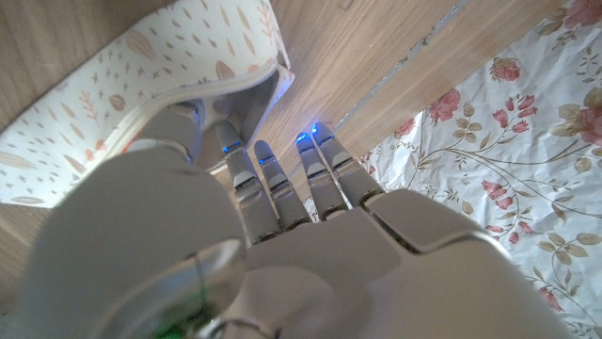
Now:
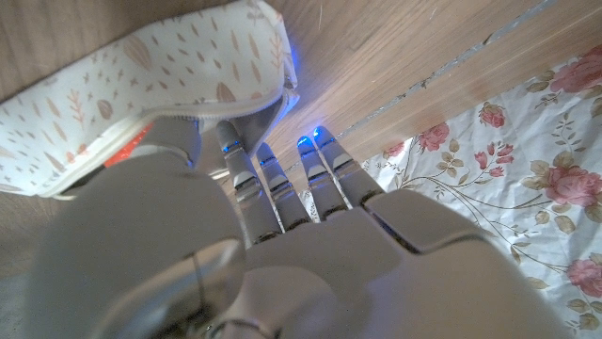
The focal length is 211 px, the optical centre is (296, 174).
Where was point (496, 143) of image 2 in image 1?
[514, 97]
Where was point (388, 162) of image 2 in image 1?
[401, 141]
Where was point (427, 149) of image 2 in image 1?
[440, 119]
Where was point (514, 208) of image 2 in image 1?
[547, 161]
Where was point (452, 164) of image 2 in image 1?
[470, 129]
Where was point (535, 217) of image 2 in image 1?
[574, 167]
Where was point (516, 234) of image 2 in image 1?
[556, 188]
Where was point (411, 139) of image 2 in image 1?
[421, 114]
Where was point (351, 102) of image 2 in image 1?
[351, 74]
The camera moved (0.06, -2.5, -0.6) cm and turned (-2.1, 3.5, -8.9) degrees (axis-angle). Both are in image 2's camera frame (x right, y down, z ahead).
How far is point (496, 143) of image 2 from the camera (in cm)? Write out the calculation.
In image 1: (514, 97)
Lens distortion: small, but non-square pixels can throw off triangulation
Depth by eye ≈ 38.9 cm
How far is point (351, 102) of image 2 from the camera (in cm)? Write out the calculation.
In image 1: (351, 74)
Lens distortion: small, but non-square pixels can throw off triangulation
Depth by eye ≈ 23.8 cm
